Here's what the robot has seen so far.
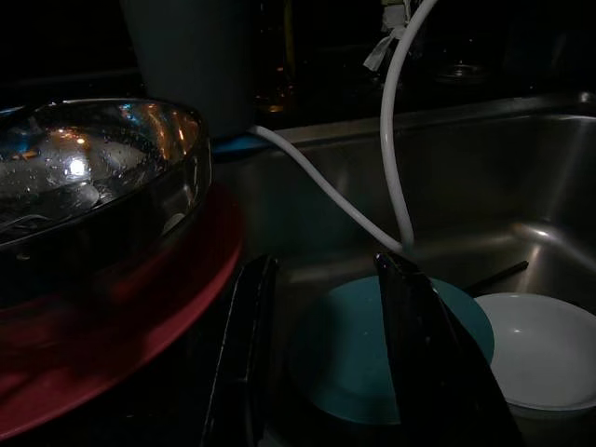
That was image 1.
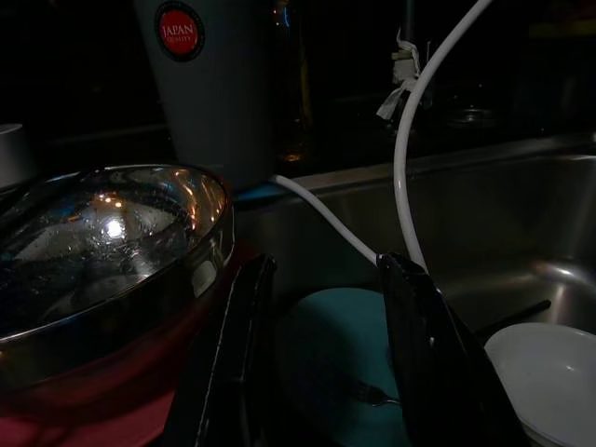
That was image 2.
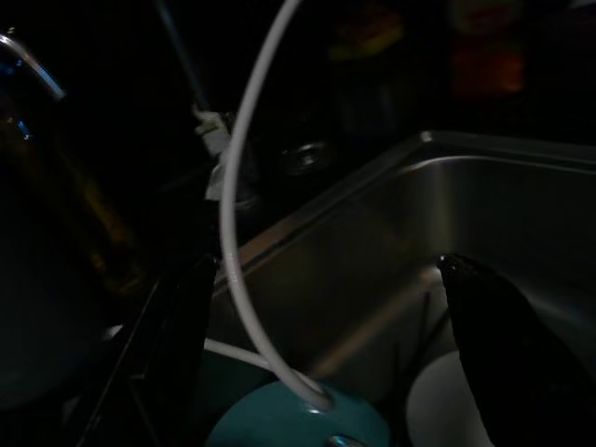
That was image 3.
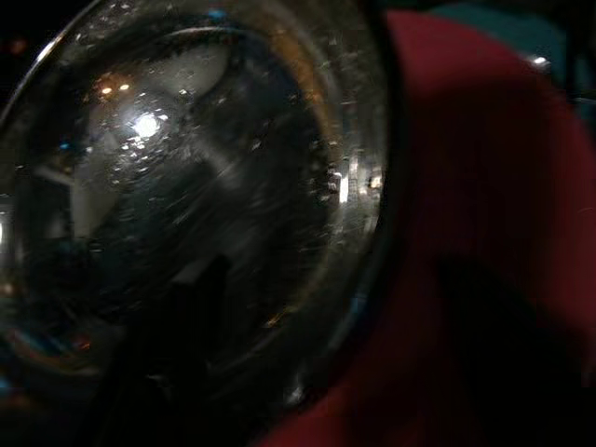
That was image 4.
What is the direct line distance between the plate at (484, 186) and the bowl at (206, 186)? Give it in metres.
0.101 m
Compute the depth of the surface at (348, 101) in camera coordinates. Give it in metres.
0.118 m
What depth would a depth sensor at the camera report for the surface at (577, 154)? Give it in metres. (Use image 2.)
0.484 m
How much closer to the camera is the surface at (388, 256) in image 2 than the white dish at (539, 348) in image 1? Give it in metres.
0.292 m
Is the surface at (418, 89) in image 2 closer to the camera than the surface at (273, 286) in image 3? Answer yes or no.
yes
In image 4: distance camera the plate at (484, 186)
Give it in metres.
0.131 m
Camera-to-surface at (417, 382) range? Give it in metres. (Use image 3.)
0.390 m
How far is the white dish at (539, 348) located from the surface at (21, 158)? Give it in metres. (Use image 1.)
0.470 m
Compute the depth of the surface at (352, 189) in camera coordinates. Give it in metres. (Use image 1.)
0.456 m
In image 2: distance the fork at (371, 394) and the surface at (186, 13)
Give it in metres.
0.398 m
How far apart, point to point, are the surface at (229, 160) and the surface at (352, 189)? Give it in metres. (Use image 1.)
0.150 m
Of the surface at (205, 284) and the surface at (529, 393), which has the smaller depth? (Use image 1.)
the surface at (205, 284)
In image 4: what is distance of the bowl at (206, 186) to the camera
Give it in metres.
0.147 m
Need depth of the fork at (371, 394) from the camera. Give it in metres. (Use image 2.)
0.396 m
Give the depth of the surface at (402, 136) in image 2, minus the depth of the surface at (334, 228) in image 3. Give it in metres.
-0.095 m
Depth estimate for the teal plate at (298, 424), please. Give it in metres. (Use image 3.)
0.412 m
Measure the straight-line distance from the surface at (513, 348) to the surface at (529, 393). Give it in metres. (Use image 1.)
0.046 m
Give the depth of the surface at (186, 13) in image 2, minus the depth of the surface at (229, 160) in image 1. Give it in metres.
-0.088 m
